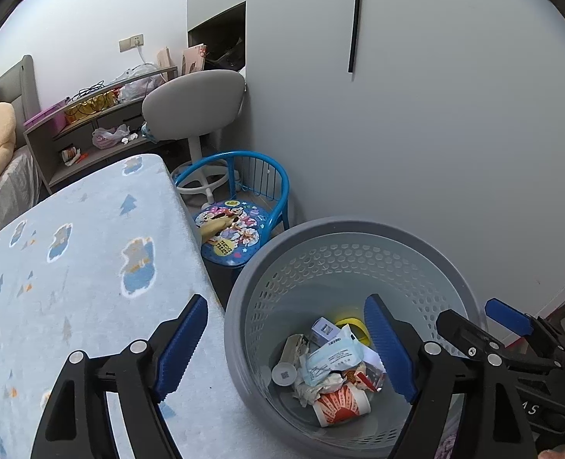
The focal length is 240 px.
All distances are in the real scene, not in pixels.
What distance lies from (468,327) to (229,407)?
18.0 centimetres

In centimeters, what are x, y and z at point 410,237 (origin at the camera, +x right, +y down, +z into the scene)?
(15.5, 0.8, 25.9)

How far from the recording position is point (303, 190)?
0.679 meters

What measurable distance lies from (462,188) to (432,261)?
0.455 feet

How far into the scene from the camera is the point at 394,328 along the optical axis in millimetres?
83

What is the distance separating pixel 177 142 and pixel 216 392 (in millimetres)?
1560

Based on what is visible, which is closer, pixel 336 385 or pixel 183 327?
pixel 183 327

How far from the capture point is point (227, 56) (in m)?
1.031

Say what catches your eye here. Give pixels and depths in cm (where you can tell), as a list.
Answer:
- messy shelf (87, 130)
- small blue chair (238, 214): 72.0 cm
- blue cloud blanket (71, 267)
- gray swivel chair (193, 99): 62.7 cm

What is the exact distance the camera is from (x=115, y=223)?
0.299 m

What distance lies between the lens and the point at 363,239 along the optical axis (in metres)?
0.287

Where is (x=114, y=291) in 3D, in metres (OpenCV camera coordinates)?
(-0.193, 0.068, 0.217)

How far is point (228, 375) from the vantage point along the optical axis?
16.7cm

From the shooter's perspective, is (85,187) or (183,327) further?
(85,187)

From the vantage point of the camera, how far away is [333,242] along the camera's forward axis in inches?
11.22

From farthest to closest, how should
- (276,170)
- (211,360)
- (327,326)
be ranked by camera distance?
1. (276,170)
2. (327,326)
3. (211,360)

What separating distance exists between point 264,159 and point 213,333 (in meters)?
0.560

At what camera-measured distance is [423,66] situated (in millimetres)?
250
